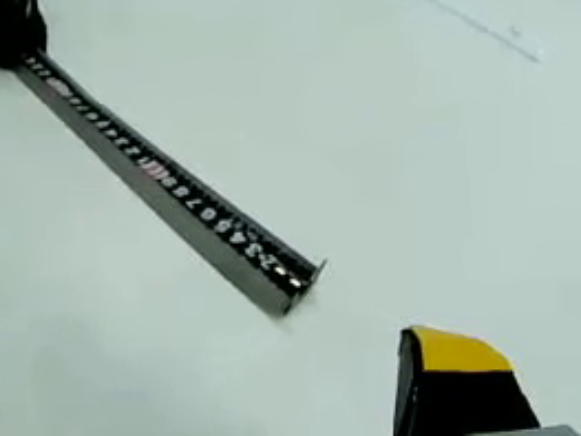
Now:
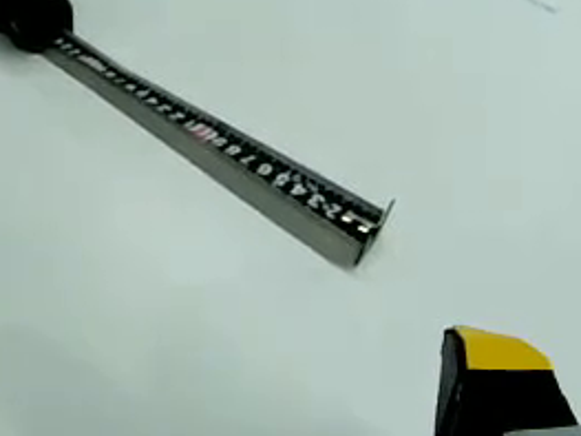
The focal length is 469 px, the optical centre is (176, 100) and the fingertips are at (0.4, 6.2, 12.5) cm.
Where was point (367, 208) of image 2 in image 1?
[301, 262]
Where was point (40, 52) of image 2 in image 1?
[12, 69]
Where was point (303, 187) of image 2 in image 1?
[243, 235]
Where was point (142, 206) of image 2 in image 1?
[90, 238]
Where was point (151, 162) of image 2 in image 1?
[103, 194]
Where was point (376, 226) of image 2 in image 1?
[307, 282]
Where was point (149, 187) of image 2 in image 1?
[98, 219]
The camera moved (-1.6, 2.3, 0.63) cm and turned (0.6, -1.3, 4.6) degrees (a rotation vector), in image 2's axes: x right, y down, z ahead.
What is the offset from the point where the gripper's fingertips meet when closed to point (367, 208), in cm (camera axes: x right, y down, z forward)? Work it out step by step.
Match in image 1: (301, 262)
Lens distortion: large, but it has little effect on this depth
Corrected for the turn = (301, 262) rotated by (-0.6, 1.3, -4.6) degrees = (326, 258)
Disparity in y = 258 - 208 = 50 px
Pixels from centre = 258 - 100 = 158 px
Depth = (focal length * move down - pixels from centre * move ahead) / disparity = (469 * 2.3 - 158 * 0.63) / 50 = (1078.7 - 99.54) / 50 = 979.16 / 50 = 19.6 cm
Right of the camera ≈ 8.6 cm
Down from the camera ≈ 4.9 cm
From the fingertips = (right, down, depth) - fingertips = (8.6, 4.9, 19.6) - (0.4, 6.2, 12.5) = (8.2, -1.3, 7.1) cm
Between the fingers? no
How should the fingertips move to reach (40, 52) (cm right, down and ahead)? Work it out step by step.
Match in image 1: (12, 69)
Lens distortion: small
Corrected for the turn = (12, 69) rotated by (-0.6, 1.3, -4.6) degrees = (22, 87)
Disparity in y = 87 - 52 = 35 px
Pixels from centre = 87 - 100 = -13 px
Depth = (focal length * move down - pixels from centre * move ahead) / disparity = (469 * 2.3 - (-13) * 0.63) / 35 = (1078.7 - (-8.19)) / 35 = 1086.89 / 35 = 31.1 cm
Right of the camera ≈ -9.3 cm
Down from the camera ≈ -3.3 cm
From the fingertips = (right, down, depth) - fingertips = (-9.3, -3.3, 31.1) - (0.4, 6.2, 12.5) = (-9.7, -9.5, 18.6) cm
Between the fingers? no
